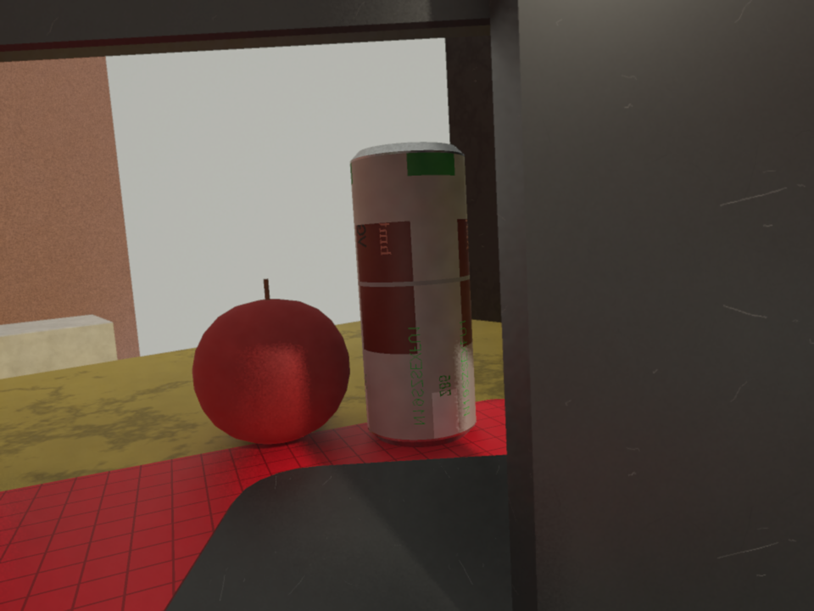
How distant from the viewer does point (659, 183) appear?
3.55 inches

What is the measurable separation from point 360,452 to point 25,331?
7.943 feet

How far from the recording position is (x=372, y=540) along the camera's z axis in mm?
158

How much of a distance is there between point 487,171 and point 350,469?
0.570 metres

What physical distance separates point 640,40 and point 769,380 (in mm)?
60

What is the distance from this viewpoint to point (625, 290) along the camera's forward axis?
0.092 meters

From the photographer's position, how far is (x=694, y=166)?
9.0cm

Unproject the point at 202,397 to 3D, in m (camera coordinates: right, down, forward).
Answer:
(-0.091, 0.041, 0.249)

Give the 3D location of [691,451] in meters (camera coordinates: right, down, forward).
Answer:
(0.049, 0.025, 0.095)

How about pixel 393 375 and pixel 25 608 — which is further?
pixel 393 375

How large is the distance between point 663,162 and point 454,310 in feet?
0.527

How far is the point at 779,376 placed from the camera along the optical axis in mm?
94

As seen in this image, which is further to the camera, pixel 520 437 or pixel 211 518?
pixel 211 518

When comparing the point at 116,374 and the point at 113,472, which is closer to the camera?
the point at 113,472

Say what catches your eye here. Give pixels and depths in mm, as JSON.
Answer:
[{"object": "can", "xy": [414, 292], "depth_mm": 240}]

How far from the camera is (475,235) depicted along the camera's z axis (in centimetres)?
74.3

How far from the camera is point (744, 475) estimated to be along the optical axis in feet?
0.315

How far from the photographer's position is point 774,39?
0.288 feet
